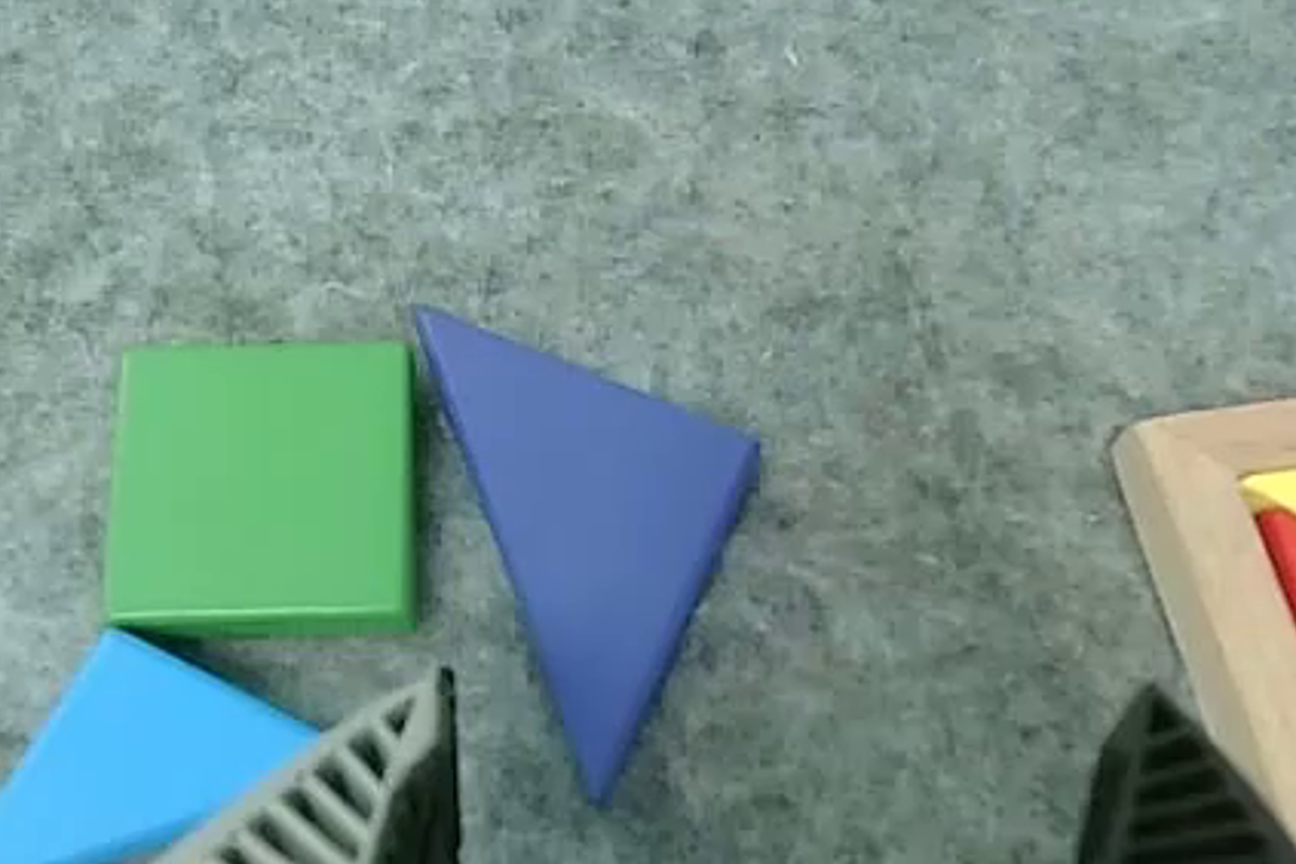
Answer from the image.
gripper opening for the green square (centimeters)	4
